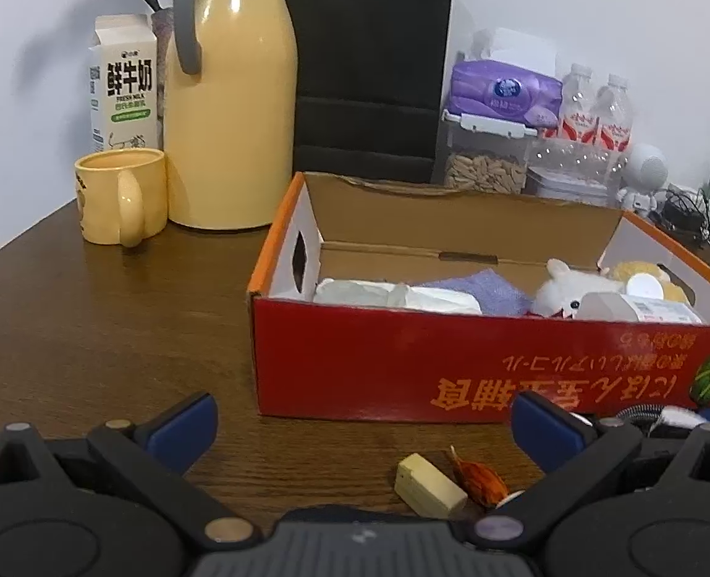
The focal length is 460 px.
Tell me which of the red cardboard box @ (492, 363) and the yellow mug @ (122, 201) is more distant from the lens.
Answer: My answer is the yellow mug.
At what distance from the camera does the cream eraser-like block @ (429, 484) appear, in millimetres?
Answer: 173 millimetres.
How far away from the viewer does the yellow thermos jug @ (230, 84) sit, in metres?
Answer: 0.388 metres.
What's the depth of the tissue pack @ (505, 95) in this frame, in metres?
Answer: 0.494 metres.
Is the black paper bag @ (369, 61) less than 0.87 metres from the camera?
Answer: Yes.
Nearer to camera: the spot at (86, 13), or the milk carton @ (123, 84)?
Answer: The milk carton @ (123, 84), it seems.
